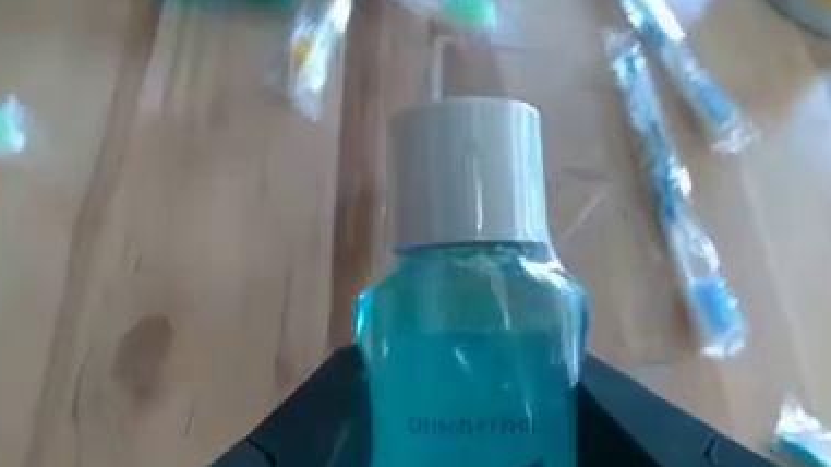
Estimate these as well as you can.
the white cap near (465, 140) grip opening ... 2.1 cm
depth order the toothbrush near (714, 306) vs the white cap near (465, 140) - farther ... the toothbrush
